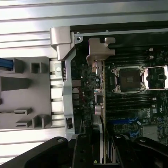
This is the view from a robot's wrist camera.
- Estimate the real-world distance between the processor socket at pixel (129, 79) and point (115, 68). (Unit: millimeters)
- about 51 mm
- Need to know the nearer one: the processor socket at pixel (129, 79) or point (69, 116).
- point (69, 116)
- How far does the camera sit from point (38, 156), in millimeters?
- about 81 mm
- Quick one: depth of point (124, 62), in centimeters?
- about 38.2 cm
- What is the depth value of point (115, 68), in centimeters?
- about 38.3 cm
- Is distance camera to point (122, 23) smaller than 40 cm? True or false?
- true
